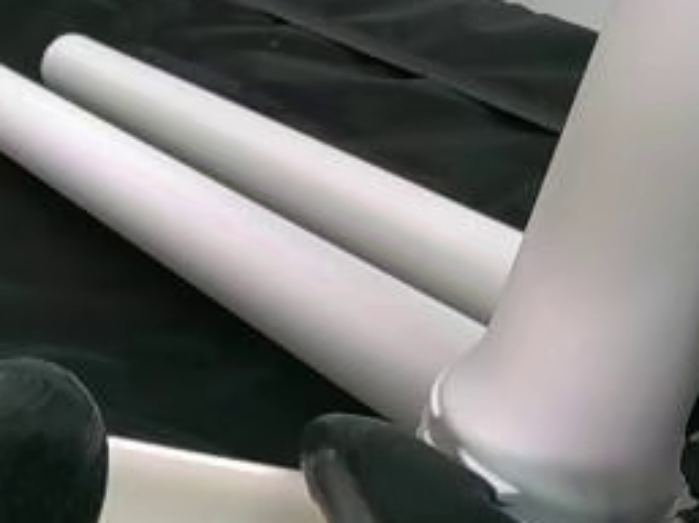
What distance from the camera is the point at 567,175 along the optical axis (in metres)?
0.185

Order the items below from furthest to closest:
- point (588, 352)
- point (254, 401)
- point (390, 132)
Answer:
point (390, 132) > point (254, 401) > point (588, 352)

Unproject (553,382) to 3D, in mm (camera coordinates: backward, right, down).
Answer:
(-192, 35, 21)

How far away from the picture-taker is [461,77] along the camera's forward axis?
1.692 ft

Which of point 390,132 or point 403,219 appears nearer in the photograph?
point 403,219

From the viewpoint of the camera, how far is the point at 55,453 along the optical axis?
0.088 metres

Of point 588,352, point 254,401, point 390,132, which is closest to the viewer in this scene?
point 588,352

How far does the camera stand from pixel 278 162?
361mm

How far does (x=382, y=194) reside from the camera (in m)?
0.339

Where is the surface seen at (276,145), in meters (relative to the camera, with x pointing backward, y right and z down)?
(-0.366, -0.025, -0.038)

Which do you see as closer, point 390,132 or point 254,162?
point 254,162

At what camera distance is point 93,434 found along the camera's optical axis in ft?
0.313

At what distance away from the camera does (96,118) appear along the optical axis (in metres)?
0.388

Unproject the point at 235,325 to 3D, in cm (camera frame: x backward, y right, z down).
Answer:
(-34.0, -3.6, 2.0)

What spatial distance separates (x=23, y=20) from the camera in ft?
1.741

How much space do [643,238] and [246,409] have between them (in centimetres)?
15.8

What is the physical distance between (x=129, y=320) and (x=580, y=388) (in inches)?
7.15

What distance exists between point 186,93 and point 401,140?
105 mm

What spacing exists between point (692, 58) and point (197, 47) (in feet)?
1.315

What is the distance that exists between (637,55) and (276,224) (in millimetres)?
178

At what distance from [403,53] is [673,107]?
1.241 feet

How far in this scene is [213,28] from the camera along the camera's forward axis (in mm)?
553
